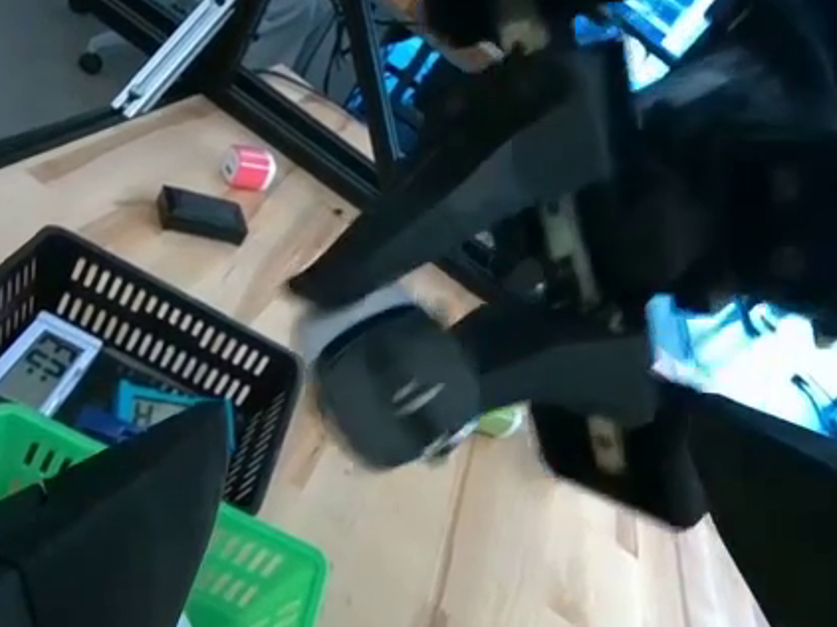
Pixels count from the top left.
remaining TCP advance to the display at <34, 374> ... 190 millimeters
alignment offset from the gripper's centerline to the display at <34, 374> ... 196 millimeters left and 78 millimeters down
